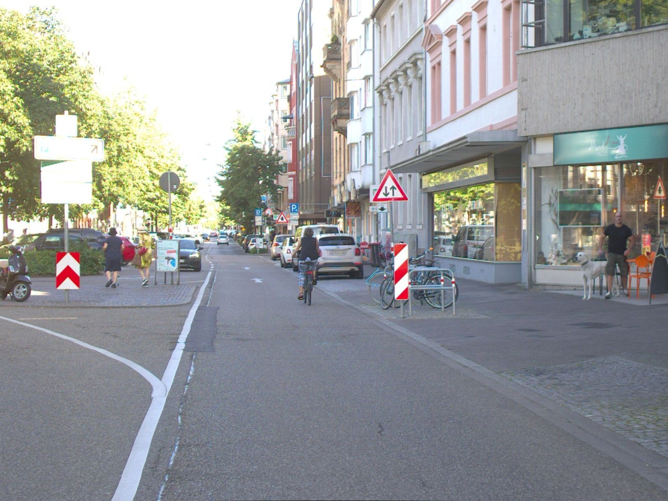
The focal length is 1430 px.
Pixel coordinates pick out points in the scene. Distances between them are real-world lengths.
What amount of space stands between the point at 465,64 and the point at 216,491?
3940 centimetres

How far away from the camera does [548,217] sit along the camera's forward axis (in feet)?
111

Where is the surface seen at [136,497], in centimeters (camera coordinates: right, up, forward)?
(-111, -138, 803)

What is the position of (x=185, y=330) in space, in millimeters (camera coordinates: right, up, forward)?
(-2170, -1164, 20990)

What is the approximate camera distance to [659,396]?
1294 cm

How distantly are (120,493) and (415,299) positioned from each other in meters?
23.5

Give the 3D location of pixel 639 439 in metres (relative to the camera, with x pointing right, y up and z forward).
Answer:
(2.22, -1.36, 10.40)

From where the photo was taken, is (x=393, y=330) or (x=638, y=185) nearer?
(x=393, y=330)

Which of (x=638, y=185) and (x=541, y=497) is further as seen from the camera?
(x=638, y=185)

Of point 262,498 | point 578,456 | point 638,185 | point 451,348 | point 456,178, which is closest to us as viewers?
point 262,498

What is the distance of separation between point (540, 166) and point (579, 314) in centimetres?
1072

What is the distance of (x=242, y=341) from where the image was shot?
64.1ft

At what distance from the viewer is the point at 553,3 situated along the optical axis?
111 feet

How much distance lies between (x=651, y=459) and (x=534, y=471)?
958mm

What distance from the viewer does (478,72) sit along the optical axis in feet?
144

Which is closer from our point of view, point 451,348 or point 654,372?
point 654,372

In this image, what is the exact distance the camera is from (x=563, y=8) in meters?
34.0

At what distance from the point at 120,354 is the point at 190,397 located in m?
4.57

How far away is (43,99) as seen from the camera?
5317 cm

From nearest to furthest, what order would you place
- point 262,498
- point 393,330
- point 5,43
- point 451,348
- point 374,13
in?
point 262,498 < point 451,348 < point 393,330 < point 5,43 < point 374,13

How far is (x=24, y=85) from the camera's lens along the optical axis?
1993 inches

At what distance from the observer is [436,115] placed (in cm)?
5451

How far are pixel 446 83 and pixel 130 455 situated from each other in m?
42.4
